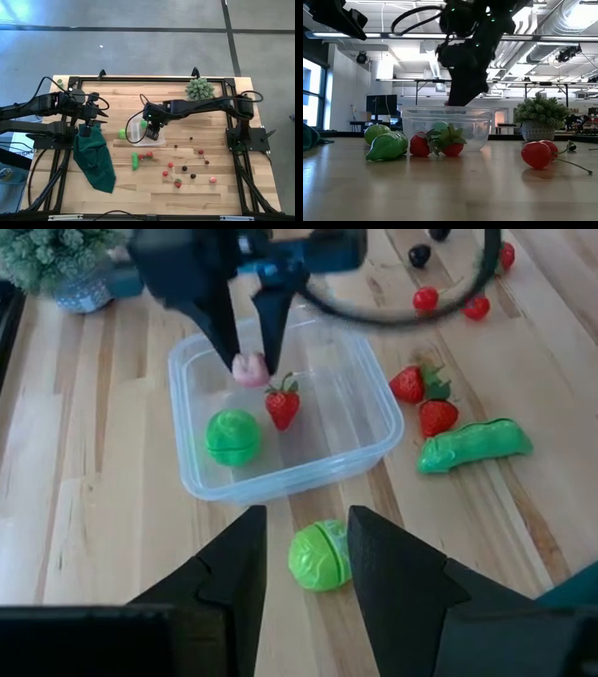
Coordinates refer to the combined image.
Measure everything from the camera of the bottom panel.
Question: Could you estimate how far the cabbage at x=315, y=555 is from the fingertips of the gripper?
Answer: 190mm

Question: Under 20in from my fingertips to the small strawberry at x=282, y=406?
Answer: yes

